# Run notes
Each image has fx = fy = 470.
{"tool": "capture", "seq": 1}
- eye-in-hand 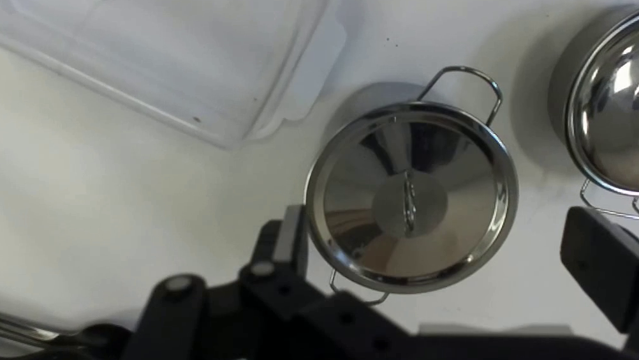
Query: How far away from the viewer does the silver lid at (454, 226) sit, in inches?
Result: 8.3
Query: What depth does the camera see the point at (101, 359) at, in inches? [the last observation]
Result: 12.1
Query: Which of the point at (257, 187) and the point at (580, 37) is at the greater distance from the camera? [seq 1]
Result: point at (257, 187)
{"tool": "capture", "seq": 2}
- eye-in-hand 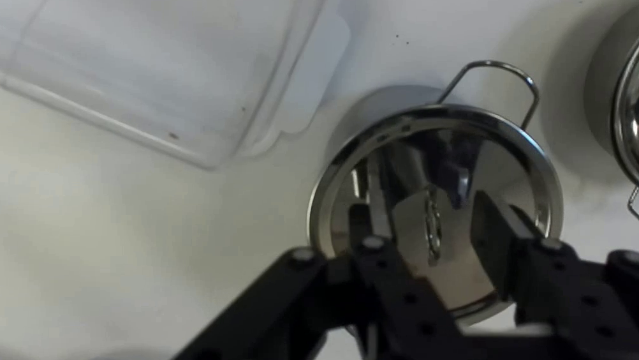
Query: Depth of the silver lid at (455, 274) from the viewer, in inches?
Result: 7.1
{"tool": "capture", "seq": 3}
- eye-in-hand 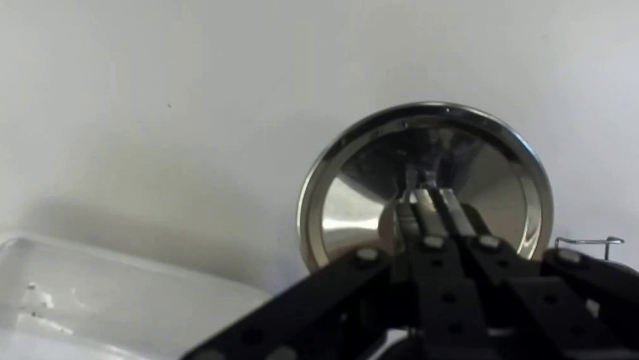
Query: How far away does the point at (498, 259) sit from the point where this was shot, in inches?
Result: 4.7
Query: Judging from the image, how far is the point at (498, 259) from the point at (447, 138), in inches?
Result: 3.0
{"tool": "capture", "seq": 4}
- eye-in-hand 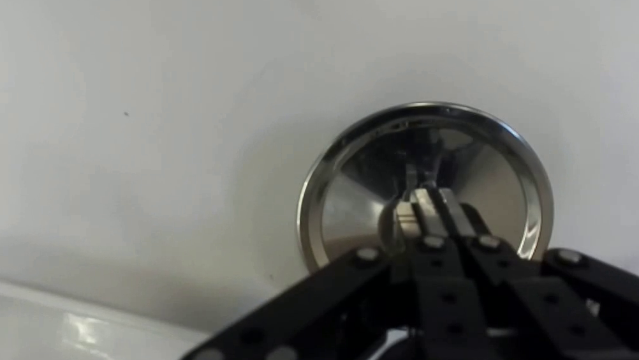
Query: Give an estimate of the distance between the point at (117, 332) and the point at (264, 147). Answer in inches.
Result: 4.6
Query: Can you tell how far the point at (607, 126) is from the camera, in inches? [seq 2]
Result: 7.7
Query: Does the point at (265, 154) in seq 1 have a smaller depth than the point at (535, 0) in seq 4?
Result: No.
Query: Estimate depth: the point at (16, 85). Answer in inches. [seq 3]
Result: 10.7
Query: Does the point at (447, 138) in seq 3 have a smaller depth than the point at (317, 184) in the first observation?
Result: Yes.
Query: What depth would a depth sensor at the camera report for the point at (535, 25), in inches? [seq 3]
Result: 10.6
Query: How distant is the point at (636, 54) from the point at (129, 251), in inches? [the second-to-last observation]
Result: 12.9
